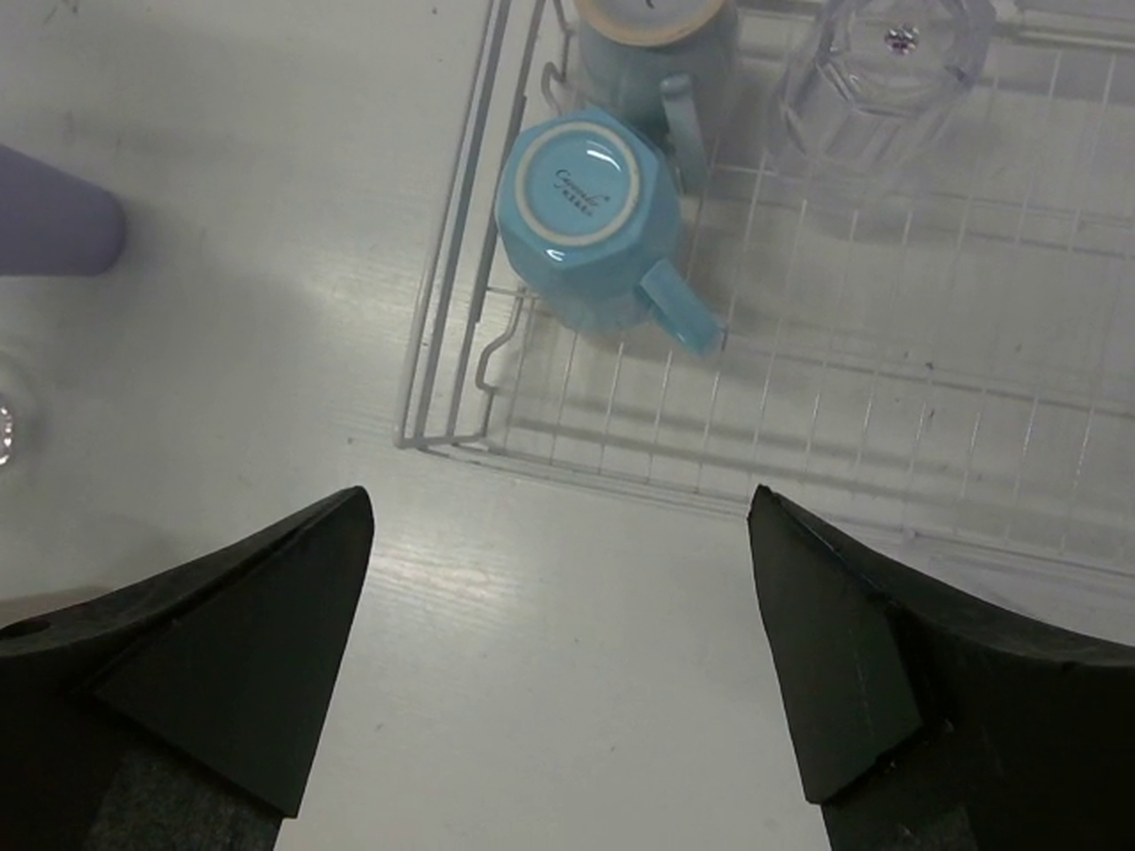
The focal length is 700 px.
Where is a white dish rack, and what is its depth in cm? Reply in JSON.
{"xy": [852, 355], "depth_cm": 39.8}
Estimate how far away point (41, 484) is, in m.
0.46
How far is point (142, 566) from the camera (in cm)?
45.1
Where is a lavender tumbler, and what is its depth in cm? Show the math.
Pixel: (54, 213)
Edges: (62, 171), (62, 275)
Apparent size = 275 - 171 = 104 px
Actual size ≈ 6.4 cm
Depth = focal length * actual size / apparent size = 700 * 6.4 / 104 = 43.1 cm
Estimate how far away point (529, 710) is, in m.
0.42
